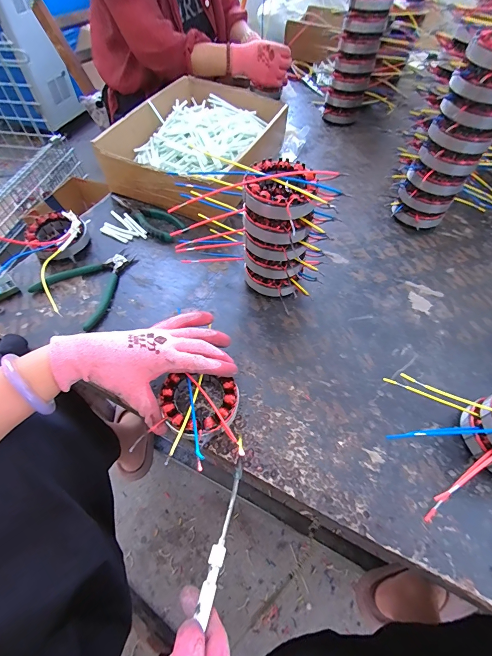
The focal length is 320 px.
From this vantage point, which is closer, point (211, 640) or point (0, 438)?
point (211, 640)

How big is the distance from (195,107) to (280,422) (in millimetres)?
659

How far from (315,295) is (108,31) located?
0.894 metres

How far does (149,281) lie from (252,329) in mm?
177

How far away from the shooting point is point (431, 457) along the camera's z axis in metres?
0.349

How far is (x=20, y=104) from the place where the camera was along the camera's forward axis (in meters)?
1.048

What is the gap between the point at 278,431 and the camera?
14.23 inches

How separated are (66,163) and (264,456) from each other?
127.9 centimetres

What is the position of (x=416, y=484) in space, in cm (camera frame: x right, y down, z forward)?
(17.8, 16.4, 33.2)

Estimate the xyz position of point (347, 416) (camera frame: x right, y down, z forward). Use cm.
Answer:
(12.0, 10.5, 37.4)

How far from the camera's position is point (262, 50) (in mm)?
727

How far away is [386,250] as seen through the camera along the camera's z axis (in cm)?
54.2

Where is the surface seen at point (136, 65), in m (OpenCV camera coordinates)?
(-0.286, -0.684, 0.828)

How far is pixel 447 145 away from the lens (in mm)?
471

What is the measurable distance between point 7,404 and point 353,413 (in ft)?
1.175

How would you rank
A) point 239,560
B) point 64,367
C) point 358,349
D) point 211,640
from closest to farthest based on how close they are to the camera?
point 211,640, point 64,367, point 358,349, point 239,560

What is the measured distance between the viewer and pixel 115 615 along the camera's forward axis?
1.231 ft

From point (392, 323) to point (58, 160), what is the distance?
49.20 inches

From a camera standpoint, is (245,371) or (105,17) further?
(105,17)

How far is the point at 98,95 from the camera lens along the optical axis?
0.986 m

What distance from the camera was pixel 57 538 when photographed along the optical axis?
33.3cm

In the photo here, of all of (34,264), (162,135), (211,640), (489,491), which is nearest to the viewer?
(211,640)

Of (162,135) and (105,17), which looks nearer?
(162,135)
